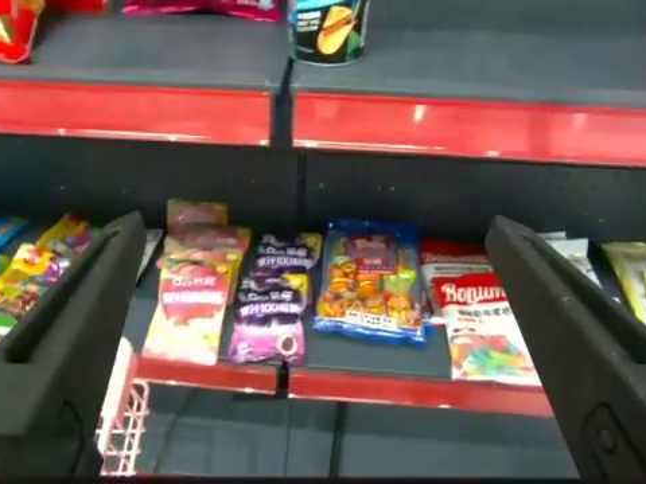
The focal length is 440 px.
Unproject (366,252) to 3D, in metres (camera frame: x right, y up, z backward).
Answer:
(0.072, -0.018, -0.729)

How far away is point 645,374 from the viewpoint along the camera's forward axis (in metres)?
0.078

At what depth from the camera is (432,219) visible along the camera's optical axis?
799 mm

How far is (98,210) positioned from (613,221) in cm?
92.9

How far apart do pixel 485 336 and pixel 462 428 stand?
44.7cm

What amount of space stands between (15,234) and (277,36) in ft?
2.193

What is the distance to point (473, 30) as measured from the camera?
1.420ft

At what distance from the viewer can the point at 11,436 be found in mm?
59

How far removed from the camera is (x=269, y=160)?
2.357 ft

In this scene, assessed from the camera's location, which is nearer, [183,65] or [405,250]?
[183,65]

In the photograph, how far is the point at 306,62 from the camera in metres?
0.361

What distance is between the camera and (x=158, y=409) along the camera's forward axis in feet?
3.051

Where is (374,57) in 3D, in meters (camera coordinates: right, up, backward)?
(0.043, 0.155, -0.371)

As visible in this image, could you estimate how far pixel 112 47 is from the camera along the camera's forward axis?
14.83 inches

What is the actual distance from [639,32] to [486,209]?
371mm

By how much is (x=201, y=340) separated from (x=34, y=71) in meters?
0.404

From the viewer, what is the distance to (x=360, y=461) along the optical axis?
35.89 inches

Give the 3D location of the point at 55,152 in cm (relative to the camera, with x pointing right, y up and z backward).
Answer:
(-45.9, 15.4, -71.4)

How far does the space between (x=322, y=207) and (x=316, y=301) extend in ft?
0.643

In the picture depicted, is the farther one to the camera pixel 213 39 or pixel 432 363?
pixel 432 363
